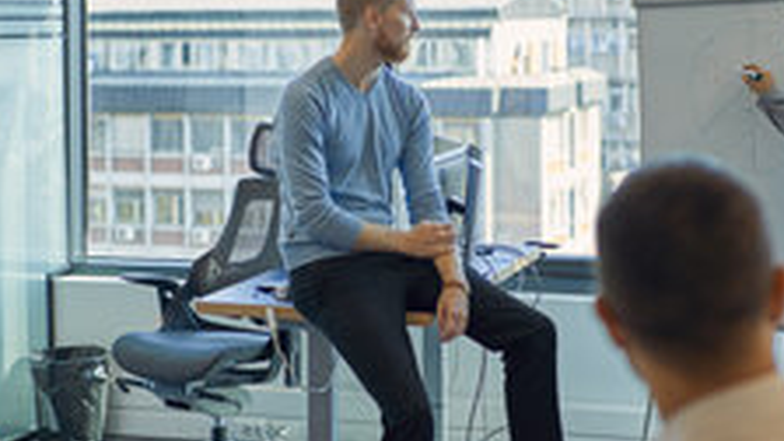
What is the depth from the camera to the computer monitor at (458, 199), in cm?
502.0
